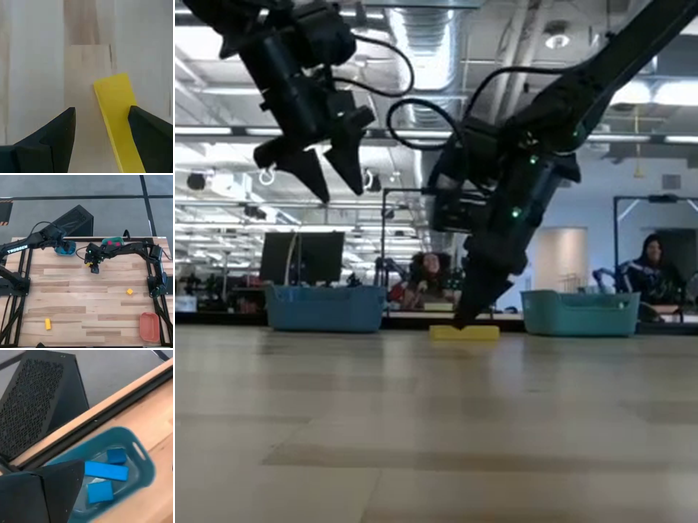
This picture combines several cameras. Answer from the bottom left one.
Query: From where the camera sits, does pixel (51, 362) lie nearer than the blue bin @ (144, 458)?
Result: No.
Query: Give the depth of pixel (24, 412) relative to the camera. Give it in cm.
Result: About 67.2cm.
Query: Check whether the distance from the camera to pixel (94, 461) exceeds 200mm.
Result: Yes.
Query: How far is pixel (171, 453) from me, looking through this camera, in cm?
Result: About 27.0cm.
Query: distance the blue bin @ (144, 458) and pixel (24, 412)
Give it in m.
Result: About 0.561m.
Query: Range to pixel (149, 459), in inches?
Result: About 8.6in.
